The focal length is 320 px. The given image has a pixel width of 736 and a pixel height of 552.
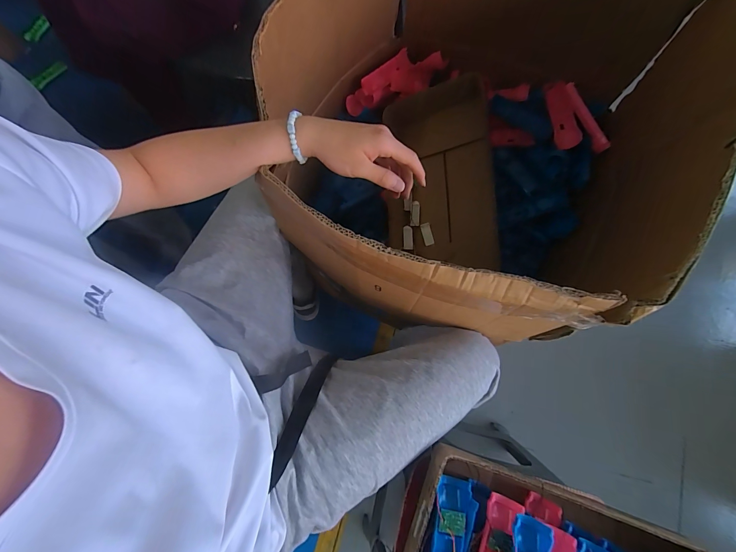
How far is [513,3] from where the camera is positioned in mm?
635

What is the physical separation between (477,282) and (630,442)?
1.228 m

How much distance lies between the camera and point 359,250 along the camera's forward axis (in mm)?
370

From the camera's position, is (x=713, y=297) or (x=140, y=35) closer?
(x=140, y=35)

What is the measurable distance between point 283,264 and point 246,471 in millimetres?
337

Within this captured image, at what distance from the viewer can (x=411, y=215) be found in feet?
2.486

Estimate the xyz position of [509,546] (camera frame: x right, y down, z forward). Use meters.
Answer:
(0.194, 0.370, 0.441)

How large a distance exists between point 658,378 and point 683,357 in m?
0.121

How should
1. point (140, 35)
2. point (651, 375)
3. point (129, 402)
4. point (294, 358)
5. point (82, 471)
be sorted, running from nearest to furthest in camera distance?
point (82, 471) < point (129, 402) < point (294, 358) < point (140, 35) < point (651, 375)

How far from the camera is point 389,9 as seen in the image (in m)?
0.683

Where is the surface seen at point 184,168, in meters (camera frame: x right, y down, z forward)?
(-0.218, -0.127, 0.383)

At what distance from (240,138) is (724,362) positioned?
5.512 ft

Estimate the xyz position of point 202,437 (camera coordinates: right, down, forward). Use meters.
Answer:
(-0.155, 0.151, 0.301)

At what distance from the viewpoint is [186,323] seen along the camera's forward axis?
333 mm

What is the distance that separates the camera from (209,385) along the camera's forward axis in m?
0.334

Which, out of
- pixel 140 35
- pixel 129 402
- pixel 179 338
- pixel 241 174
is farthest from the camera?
pixel 140 35

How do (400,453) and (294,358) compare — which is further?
(294,358)

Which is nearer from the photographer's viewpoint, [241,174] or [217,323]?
[241,174]

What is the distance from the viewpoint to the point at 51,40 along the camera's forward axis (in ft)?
4.790

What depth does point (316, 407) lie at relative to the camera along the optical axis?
44.9 centimetres

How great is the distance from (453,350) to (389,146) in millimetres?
314

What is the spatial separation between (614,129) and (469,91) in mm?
331

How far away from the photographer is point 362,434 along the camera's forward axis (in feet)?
1.398
